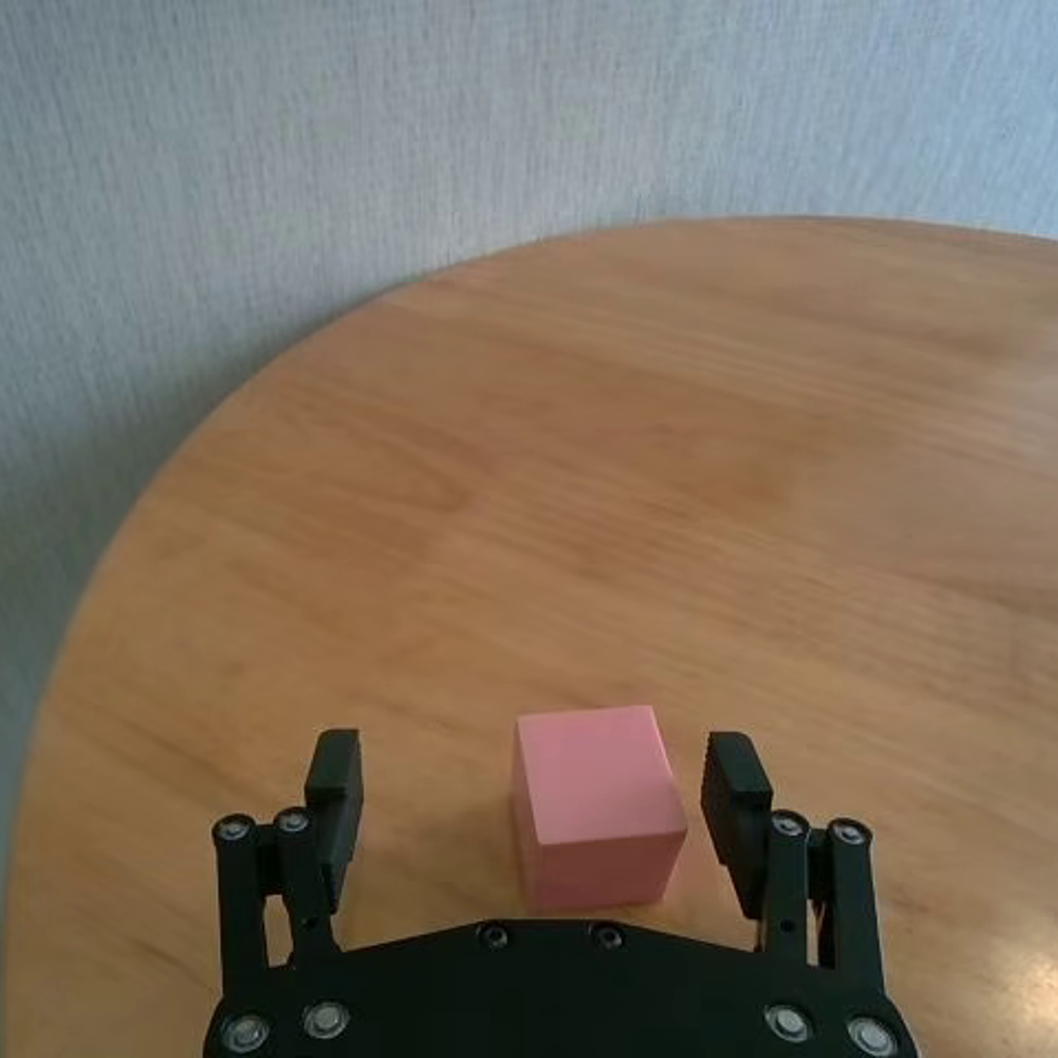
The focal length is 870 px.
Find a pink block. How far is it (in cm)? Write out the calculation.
Position in the image: (600, 816)
Endpoints: (590, 709), (607, 905)
Span in pixels = sqrt((607 - 590)^2 + (905 - 709)^2) = 197 px
Real span ≈ 4.1 cm
Distance from the camera = focal length * real span / span in pixels = 870 * 4.1 / 197 = 18.1 cm
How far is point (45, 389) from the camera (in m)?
0.345
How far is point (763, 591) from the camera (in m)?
0.260
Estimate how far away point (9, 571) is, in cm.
38.2
